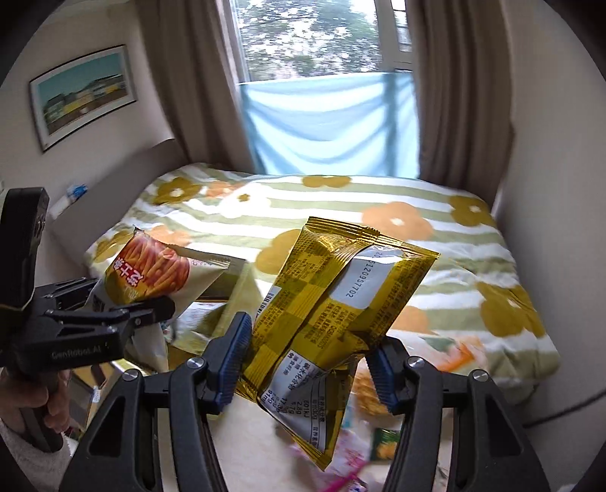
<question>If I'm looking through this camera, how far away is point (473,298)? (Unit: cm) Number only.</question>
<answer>49.9</answer>
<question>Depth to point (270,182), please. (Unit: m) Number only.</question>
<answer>1.175</answer>
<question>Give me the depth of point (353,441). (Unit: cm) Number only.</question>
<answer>22.7</answer>
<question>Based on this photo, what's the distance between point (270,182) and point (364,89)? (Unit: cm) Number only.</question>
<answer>74.8</answer>
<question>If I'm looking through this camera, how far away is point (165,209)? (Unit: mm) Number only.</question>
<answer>1065</answer>
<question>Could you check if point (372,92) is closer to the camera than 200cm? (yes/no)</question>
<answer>Yes</answer>
